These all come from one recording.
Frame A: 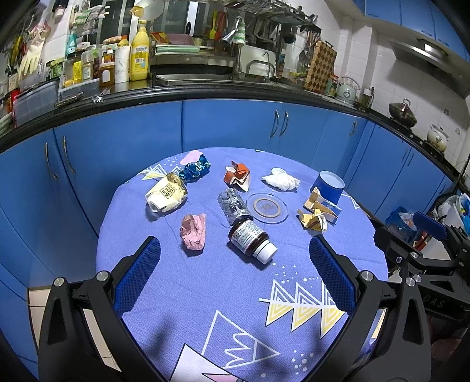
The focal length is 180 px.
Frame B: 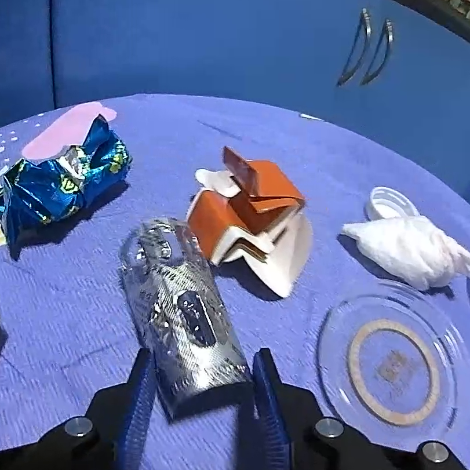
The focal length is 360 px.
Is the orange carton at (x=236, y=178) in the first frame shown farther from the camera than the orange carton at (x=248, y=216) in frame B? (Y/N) Y
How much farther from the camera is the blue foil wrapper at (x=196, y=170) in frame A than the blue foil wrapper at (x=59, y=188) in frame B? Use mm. 230 millimetres
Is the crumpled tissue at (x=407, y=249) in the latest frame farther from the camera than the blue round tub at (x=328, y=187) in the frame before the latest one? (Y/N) N
